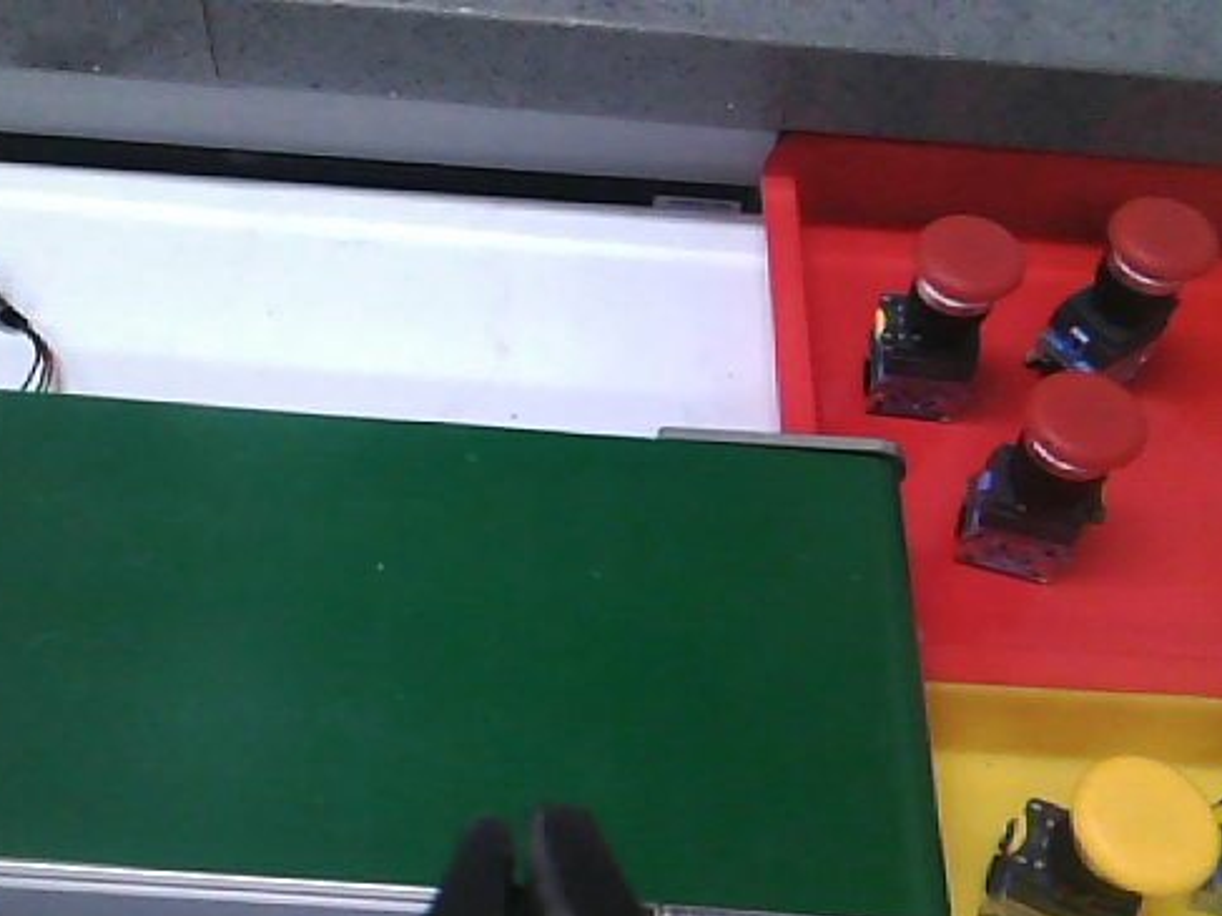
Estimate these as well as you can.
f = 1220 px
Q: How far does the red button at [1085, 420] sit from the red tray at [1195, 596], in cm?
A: Approx. 10.2 cm.
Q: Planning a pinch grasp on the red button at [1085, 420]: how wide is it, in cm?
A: Approx. 3.7 cm.
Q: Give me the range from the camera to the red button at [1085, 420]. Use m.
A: Approx. 0.389 m.
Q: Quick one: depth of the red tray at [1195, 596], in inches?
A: Approx. 17.5 in.
